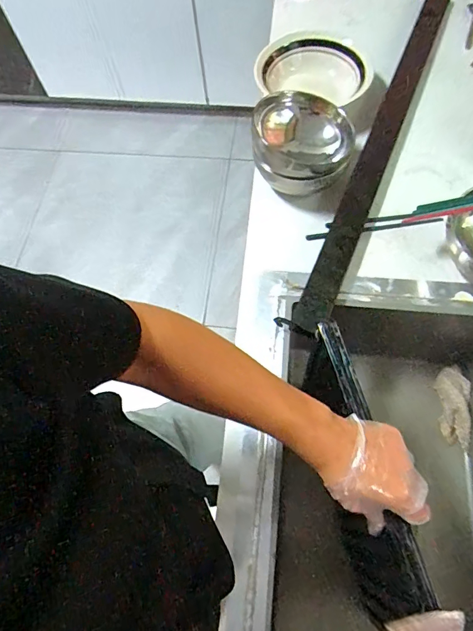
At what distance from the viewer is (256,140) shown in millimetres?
709

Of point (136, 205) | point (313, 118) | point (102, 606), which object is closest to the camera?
point (102, 606)

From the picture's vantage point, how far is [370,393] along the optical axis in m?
0.873

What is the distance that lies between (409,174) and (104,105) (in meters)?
1.620

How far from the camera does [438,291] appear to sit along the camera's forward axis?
2.241 ft

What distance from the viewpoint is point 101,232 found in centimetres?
190.7

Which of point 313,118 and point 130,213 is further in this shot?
point 130,213

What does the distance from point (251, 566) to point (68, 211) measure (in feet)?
5.846

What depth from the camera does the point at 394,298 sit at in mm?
675

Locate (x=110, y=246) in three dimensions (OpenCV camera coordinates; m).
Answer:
(-0.576, -0.314, 1.903)

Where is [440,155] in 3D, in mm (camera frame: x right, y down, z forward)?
(399, -313, 814)

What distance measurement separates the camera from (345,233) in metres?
0.716

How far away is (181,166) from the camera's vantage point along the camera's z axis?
1855 millimetres

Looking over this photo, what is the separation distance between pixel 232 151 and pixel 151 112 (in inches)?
15.65

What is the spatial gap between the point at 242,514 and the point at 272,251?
1.389 feet

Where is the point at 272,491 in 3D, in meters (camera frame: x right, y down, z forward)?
(0.050, 0.243, 0.574)

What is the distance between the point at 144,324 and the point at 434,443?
0.685 meters

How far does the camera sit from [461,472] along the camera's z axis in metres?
0.761

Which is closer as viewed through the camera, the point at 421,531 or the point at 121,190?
the point at 421,531

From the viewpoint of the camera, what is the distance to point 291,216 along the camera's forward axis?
2.432 feet

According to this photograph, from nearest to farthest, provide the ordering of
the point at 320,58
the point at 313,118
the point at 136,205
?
the point at 313,118 → the point at 320,58 → the point at 136,205

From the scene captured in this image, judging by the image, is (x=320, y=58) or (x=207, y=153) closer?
(x=320, y=58)

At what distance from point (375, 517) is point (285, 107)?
25.16 inches
